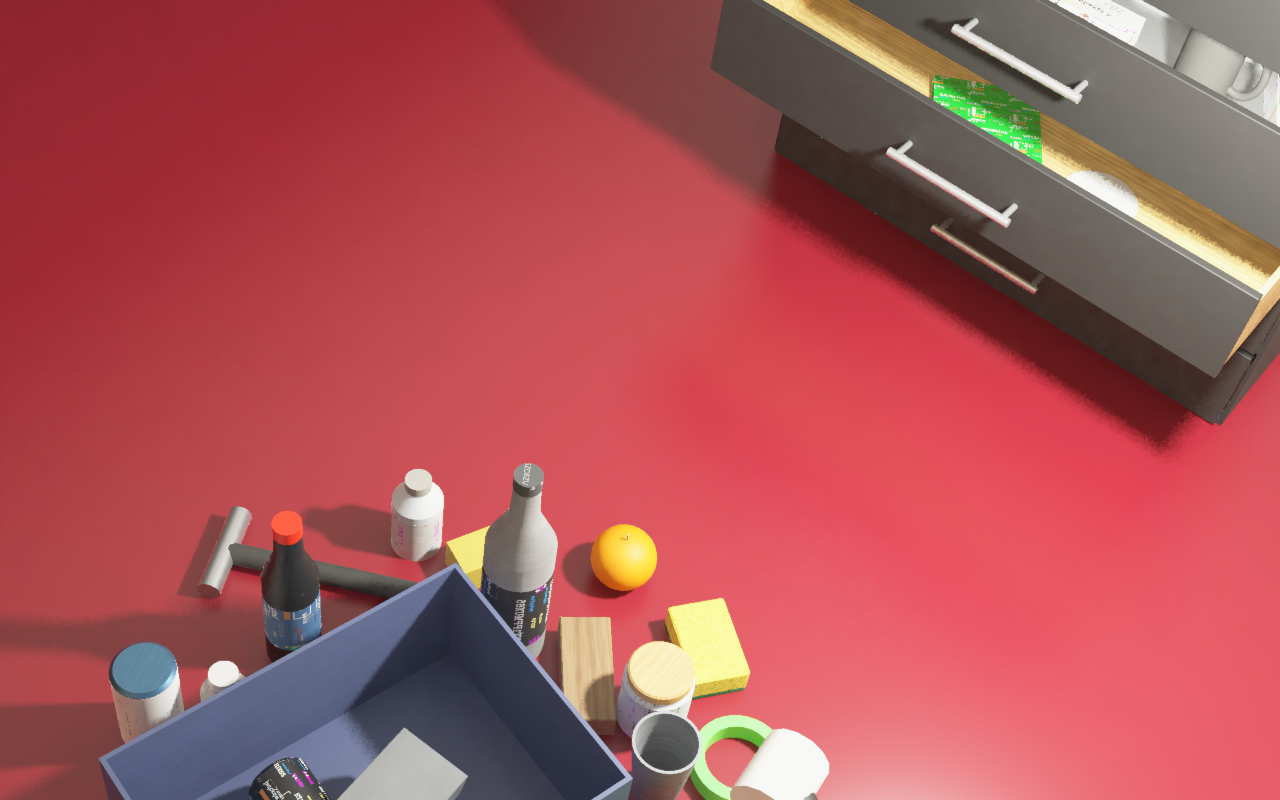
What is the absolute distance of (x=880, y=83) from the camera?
2.03 meters

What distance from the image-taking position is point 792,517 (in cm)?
211.7

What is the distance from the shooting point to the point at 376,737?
185.9cm

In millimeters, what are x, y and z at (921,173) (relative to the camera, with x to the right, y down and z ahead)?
(325, -261, 2020)

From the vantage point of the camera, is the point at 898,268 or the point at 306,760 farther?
the point at 898,268

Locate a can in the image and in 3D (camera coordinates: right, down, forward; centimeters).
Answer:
(144,688), at (-49.0, 28.5, 173.1)

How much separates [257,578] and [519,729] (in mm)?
356

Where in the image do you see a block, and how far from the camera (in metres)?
(588,669), 1.908 metres

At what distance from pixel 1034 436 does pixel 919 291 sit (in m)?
0.27

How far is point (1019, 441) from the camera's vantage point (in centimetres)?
223.9

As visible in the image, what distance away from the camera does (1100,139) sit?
6.470ft

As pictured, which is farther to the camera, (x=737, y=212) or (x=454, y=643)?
(x=737, y=212)

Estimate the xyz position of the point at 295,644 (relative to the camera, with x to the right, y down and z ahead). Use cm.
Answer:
(-36.7, 26.0, 186.4)

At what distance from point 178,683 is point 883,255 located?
1.15m

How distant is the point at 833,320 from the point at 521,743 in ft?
2.52

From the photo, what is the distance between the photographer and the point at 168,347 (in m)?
2.17

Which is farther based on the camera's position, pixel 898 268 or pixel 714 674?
pixel 898 268

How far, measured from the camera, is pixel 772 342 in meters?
2.30

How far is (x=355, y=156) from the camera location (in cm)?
243.2
